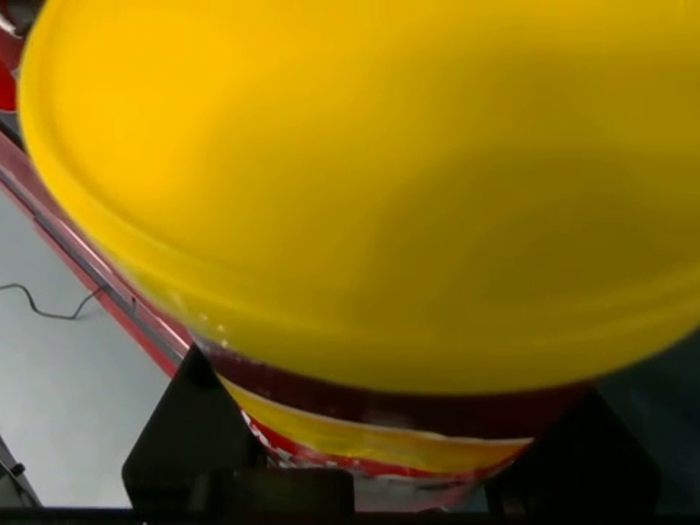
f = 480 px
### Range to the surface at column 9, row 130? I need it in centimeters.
45.8 cm

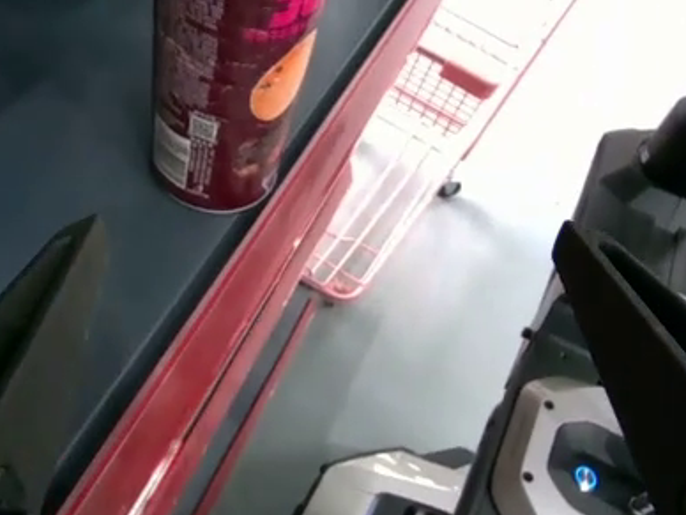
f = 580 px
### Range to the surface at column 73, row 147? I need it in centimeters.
28.3 cm

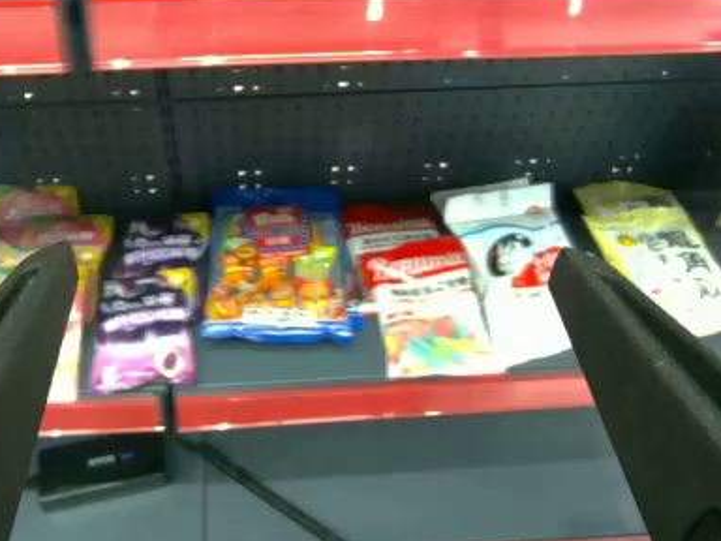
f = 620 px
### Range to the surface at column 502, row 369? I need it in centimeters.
68.1 cm

